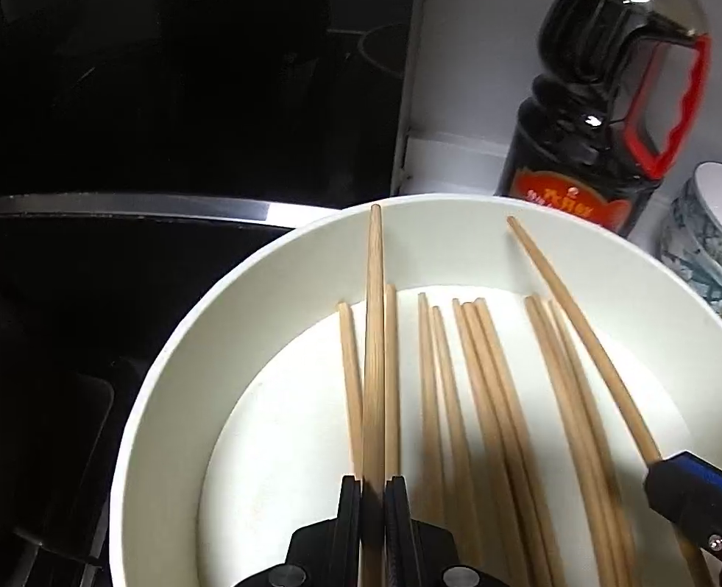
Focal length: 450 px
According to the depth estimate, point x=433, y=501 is 6.7 inches from the camera.
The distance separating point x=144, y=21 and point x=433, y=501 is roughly 12.4 inches.
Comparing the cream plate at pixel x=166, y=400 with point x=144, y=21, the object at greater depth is point x=144, y=21.
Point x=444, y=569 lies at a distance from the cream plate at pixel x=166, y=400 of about 4.5 inches.
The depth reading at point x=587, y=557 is 6.1 inches.
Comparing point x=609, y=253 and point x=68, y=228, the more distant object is point x=68, y=228.
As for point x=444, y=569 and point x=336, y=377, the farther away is point x=336, y=377.
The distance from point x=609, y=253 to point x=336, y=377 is 6.1 inches.
